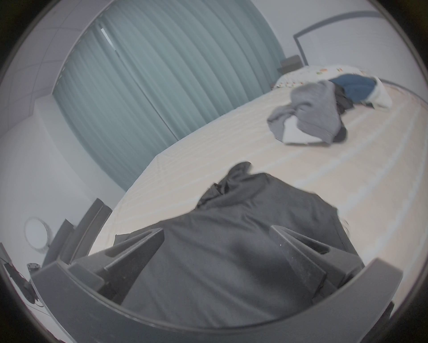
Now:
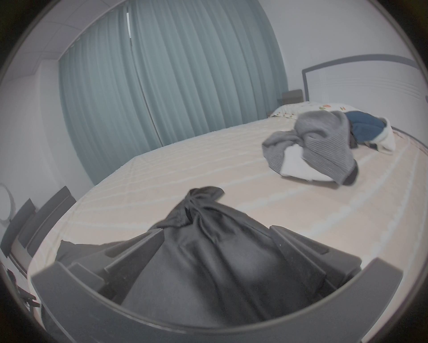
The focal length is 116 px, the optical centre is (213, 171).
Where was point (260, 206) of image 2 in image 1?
[270, 167]
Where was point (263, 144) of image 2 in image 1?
[268, 120]
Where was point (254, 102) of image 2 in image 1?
[255, 77]
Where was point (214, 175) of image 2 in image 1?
[234, 153]
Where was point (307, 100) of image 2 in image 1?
[307, 64]
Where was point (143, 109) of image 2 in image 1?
[151, 111]
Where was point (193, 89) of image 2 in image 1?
[193, 79]
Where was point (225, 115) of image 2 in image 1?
[230, 97]
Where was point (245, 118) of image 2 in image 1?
[250, 94]
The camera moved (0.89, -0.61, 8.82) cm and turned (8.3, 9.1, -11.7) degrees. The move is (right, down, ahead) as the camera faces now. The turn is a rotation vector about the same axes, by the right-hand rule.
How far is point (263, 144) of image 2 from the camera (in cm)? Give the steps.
Same point in image 1: (268, 120)
Lens distortion: too large to triangulate
Depth by eye: about 31.8 cm
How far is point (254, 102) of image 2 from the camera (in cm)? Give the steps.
Same point in image 1: (255, 77)
Lens distortion: too large to triangulate
Depth by eye: about 119.4 cm
